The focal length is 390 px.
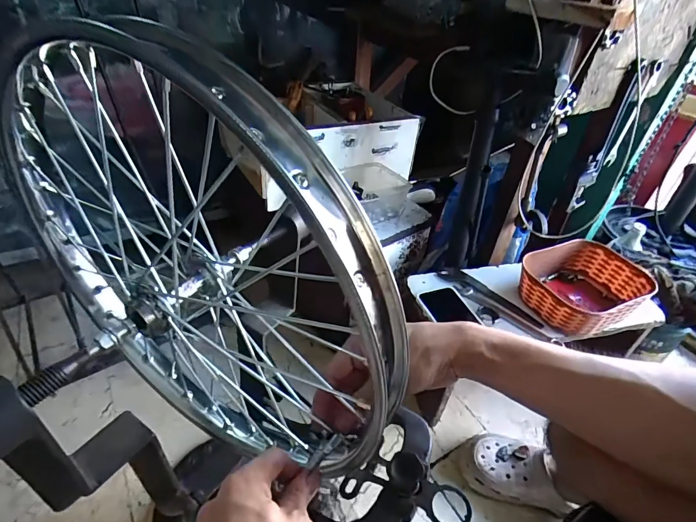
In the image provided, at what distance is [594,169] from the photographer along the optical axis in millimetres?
708

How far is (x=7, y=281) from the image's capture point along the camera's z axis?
84.6cm

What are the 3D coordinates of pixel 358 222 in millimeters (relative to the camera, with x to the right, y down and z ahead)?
(6, -23, 233)

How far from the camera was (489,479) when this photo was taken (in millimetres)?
663

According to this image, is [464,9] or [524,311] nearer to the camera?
[524,311]

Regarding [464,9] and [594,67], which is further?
[464,9]

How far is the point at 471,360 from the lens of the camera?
0.315 metres

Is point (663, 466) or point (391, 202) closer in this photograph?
point (663, 466)

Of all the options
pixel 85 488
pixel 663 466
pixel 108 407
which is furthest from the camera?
pixel 108 407

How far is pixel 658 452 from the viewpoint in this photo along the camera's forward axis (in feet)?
0.884

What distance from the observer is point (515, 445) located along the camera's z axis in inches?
27.59

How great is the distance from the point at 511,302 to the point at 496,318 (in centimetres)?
7.1

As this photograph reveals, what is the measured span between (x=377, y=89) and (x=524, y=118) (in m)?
0.494

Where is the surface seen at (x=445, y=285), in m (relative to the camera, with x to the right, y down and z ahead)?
(0.181, 0.044, 0.729)

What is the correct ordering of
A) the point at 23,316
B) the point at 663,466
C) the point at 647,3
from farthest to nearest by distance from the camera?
the point at 23,316, the point at 647,3, the point at 663,466

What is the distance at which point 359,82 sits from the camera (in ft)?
3.205

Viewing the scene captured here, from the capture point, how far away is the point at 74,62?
27.6 centimetres

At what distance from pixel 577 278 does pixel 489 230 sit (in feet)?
0.670

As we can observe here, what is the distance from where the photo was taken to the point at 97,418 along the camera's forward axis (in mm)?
753

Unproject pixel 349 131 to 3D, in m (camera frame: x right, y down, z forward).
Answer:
(0.004, -0.248, 0.755)

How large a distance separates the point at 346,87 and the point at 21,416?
2.884 ft

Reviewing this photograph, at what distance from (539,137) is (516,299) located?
289 mm

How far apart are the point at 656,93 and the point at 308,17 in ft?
3.016
